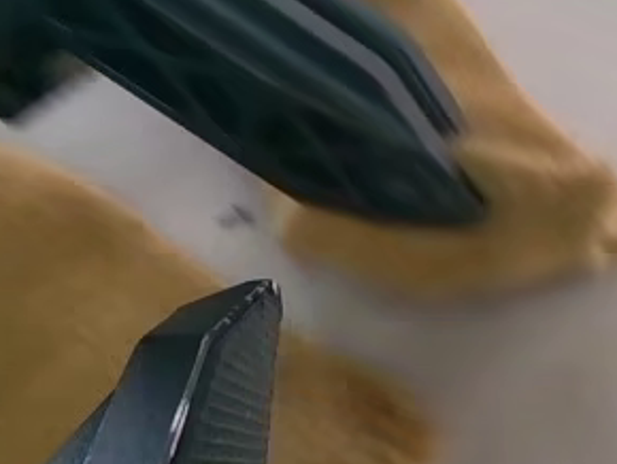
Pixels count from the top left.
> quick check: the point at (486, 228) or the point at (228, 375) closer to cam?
point at (228, 375)
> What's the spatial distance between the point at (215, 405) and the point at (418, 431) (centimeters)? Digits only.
9.6
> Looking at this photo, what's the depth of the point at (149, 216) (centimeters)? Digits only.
20.7
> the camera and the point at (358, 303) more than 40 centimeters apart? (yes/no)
no
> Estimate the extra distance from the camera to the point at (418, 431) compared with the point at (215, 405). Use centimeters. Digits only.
8.8
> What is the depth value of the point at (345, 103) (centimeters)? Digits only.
12.7
